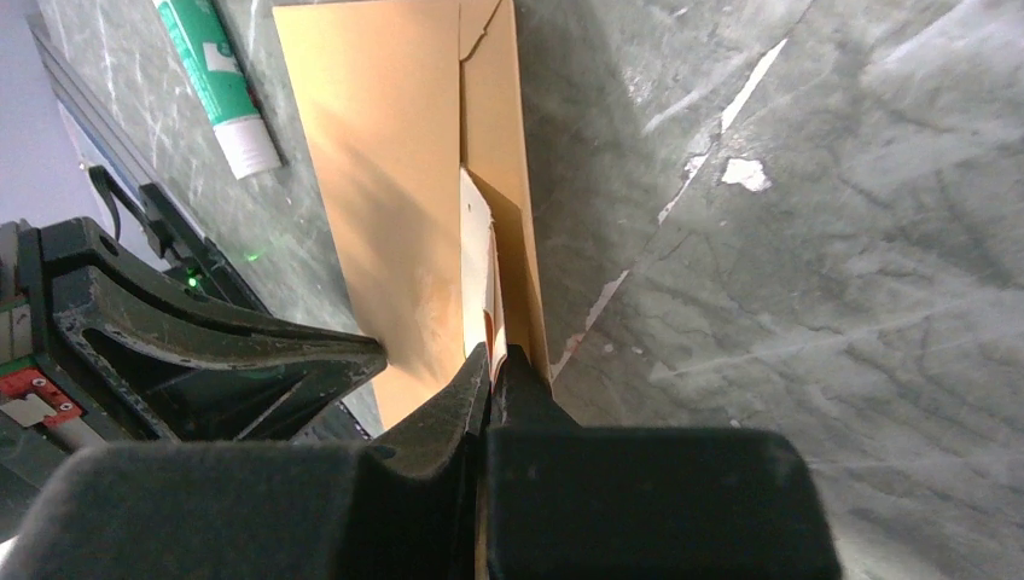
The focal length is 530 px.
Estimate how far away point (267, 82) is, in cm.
21.1
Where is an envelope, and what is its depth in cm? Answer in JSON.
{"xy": [403, 67], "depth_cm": 14.9}
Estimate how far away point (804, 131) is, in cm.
9.0
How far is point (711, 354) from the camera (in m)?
0.12
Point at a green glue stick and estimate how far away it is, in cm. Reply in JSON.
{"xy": [232, 114], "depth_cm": 21.3}
